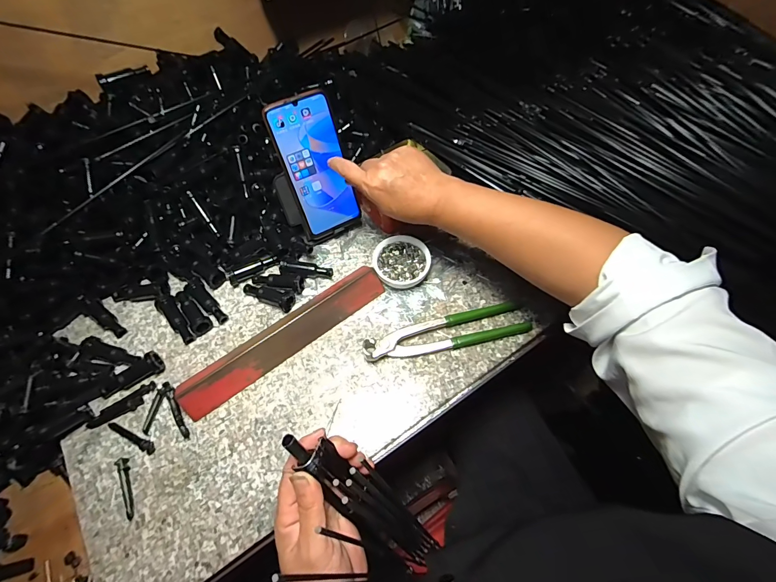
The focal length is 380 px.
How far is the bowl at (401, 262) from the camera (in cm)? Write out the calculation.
Edges: (371, 262), (431, 262)
True size parallel to the image plane: about 7.7 cm
Apparent size = 431 - 371 = 60 px
Depth = focal length * true size / apparent size = 380 * 7.7 / 60 = 48.8 cm
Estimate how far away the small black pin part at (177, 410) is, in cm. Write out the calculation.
Edges: (165, 382), (188, 438)
True size parallel to the image plane: about 6.7 cm
Apparent size = sqrt((188 - 165)^2 + (438 - 382)^2) = 61 px
Depth = focal length * true size / apparent size = 380 * 6.7 / 61 = 41.7 cm
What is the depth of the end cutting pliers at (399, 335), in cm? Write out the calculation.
Edges: (365, 358), (528, 321)
True size parallel to the image plane: about 19.7 cm
Apparent size = sqrt((528 - 365)^2 + (358 - 321)^2) = 167 px
Depth = focal length * true size / apparent size = 380 * 19.7 / 167 = 44.8 cm
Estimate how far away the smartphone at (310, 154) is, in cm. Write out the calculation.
Edges: (289, 97), (336, 233)
True size parallel to the image plane: about 17.7 cm
Apparent size = sqrt((336 - 289)^2 + (233 - 97)^2) = 144 px
Depth = focal length * true size / apparent size = 380 * 17.7 / 144 = 46.7 cm
